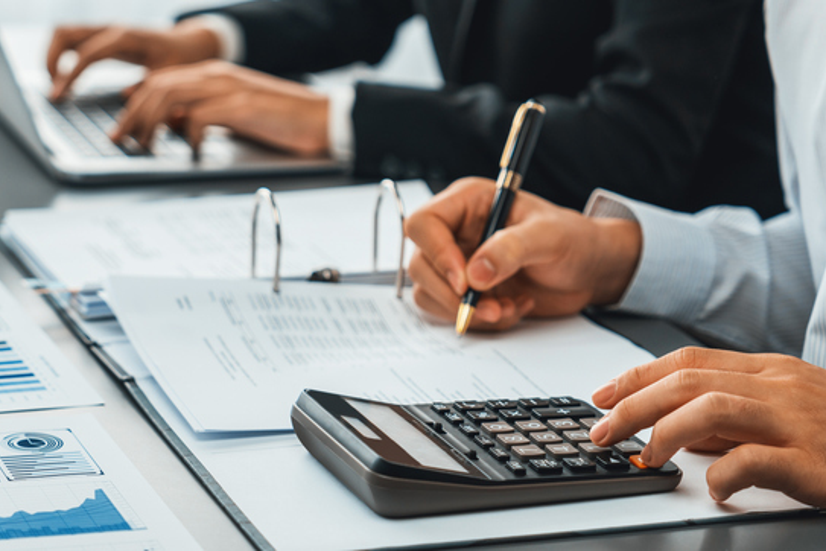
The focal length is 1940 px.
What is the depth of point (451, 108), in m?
1.31
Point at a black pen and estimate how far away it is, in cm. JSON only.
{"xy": [507, 187], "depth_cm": 103.3}
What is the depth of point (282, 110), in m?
1.34
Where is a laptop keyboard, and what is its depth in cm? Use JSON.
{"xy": [101, 124], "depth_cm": 140.6}
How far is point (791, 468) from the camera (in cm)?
81.2
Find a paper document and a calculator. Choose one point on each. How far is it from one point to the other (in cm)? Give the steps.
Paper document: at (327, 350), depth ≈ 95.4 cm
Calculator: at (470, 454), depth ≈ 82.1 cm
Gap in the image plane ≈ 6.5 cm
Depth gap = 95.4 − 82.1 = 13.3 cm
Total distance = √(gap in the image plane² + depth gap²) = √(6.5² + 13.3²) = 14.8 cm
